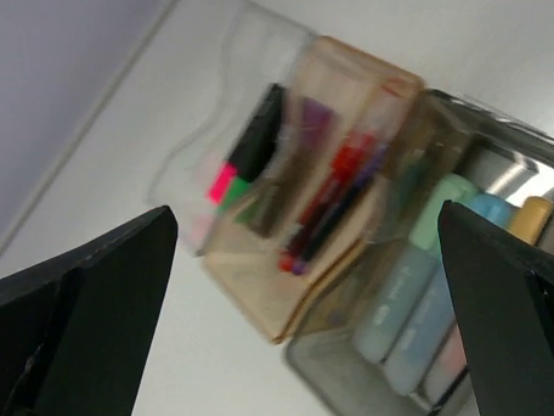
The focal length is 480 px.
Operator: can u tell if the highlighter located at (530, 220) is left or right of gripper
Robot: Hmm, right.
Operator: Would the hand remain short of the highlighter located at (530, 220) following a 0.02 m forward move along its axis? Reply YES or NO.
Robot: YES
